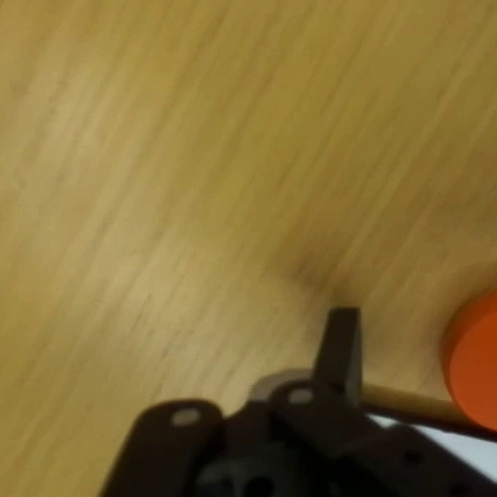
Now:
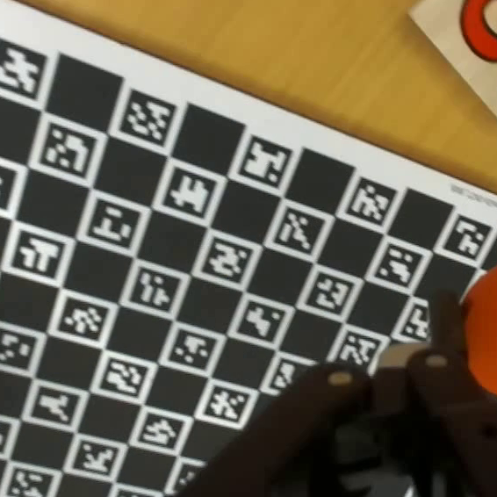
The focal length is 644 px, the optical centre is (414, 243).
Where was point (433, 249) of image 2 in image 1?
out of view
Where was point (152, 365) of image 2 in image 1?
out of view
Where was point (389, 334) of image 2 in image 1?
out of view
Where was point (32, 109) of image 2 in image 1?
out of view
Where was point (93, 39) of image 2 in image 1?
hidden
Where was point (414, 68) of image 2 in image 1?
out of view
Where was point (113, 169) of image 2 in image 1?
out of view
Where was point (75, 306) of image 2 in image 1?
out of view
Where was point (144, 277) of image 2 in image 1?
out of view
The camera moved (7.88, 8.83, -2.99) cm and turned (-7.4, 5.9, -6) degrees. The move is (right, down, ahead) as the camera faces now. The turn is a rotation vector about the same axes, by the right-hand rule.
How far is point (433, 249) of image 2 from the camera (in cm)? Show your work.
Match in image 1: out of view, so can't triangulate
Depth: about 24.4 cm
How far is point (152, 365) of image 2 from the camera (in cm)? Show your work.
Match in image 1: out of view, so can't triangulate
Depth: about 24.6 cm
